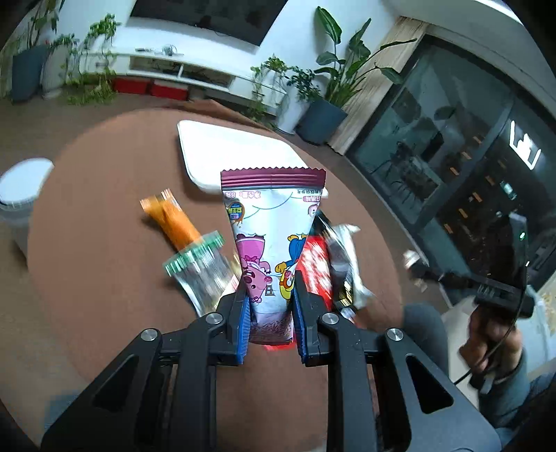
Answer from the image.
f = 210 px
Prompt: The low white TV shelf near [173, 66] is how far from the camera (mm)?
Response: 1580 mm.

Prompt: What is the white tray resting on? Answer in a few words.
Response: On the round table.

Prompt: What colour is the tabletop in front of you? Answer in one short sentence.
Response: The tabletop is brown.

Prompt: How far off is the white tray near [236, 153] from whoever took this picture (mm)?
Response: 476 mm.

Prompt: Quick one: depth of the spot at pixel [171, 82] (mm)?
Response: 1642 mm.

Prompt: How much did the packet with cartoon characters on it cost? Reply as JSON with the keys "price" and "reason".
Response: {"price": null, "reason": "I can't tell from the photo what the packet cost."}

